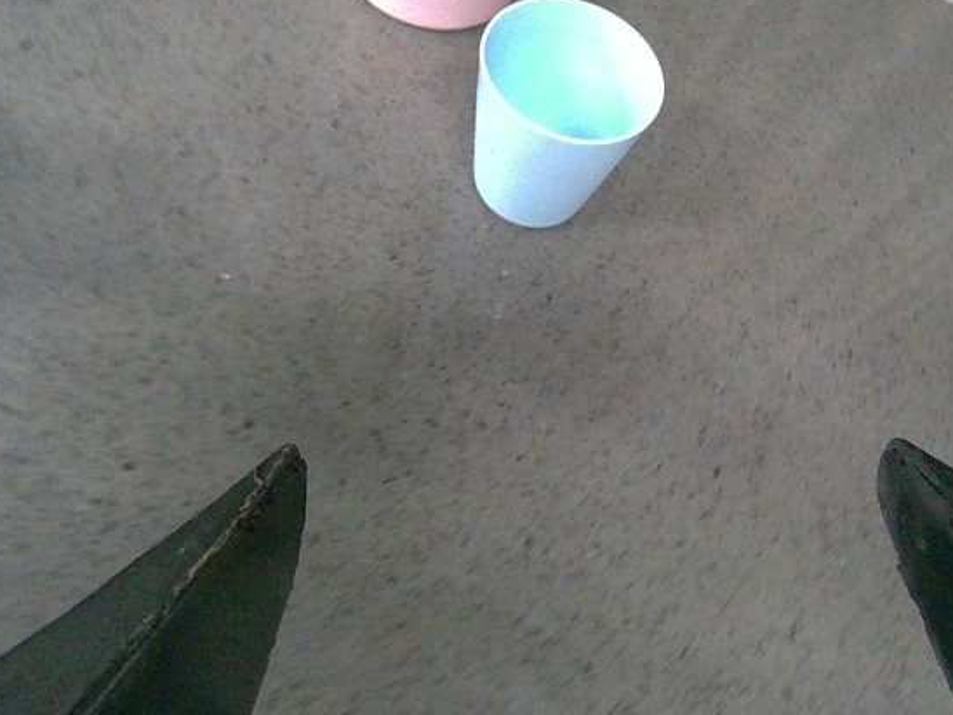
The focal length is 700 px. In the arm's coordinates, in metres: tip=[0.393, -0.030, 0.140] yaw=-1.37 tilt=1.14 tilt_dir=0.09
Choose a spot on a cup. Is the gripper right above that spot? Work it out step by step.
Cup: pixel (569, 75)
Spot straight below the gripper: (428, 648)
Offset right in the picture: about 0.033 m
Offset up in the picture: about 0.231 m
Picture right, in the arm's axes = (cos(yaw), sin(yaw)) = (cos(-1.37), sin(-1.37)) = (0.199, -0.980)
Picture up, in the arm's axes = (-sin(yaw), cos(yaw)) = (0.980, 0.199)
Move = offset right * picture right + offset up * picture up = 0.033 * (0.199, -0.980) + 0.231 * (0.980, 0.199) = (0.233, 0.014) m
New position = tip + move = (0.393, -0.030) + (0.233, 0.014) = (0.626, -0.016) m
Distance to move = sqrt(0.233^2 + 0.014^2) = 0.233 m
Lined up (within 0.02 m)? 0.233 >= 0.02, so no
